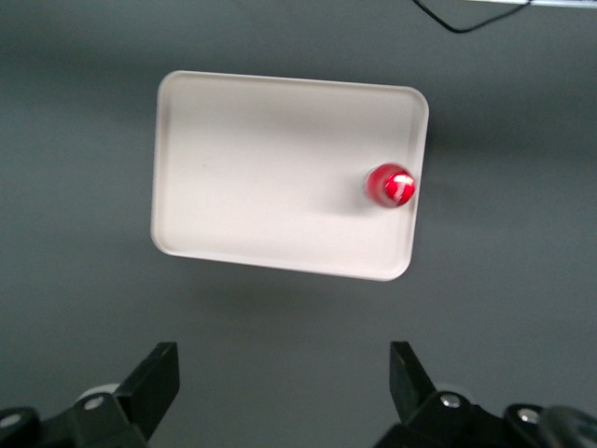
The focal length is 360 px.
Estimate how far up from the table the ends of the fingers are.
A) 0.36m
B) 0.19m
A
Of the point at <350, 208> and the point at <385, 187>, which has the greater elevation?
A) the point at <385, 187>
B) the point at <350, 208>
A
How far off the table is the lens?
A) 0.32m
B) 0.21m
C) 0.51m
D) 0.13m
C
